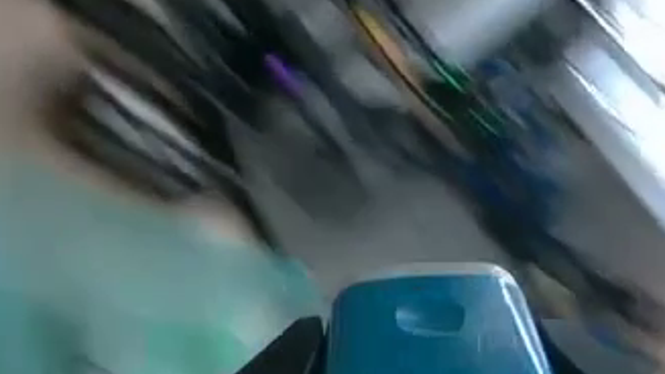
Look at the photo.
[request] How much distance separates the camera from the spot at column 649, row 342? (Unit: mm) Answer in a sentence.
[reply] Looking through the camera, the spot at column 649, row 342 is about 3452 millimetres away.
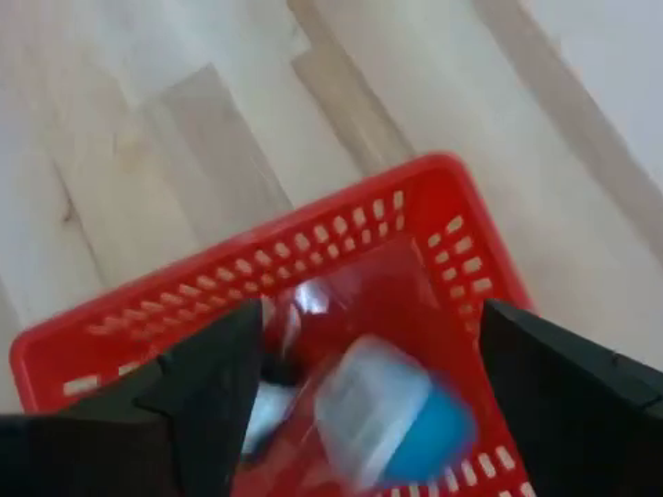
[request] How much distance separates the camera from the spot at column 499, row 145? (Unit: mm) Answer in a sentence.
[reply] Looking through the camera, the spot at column 499, row 145 is about 192 millimetres away.
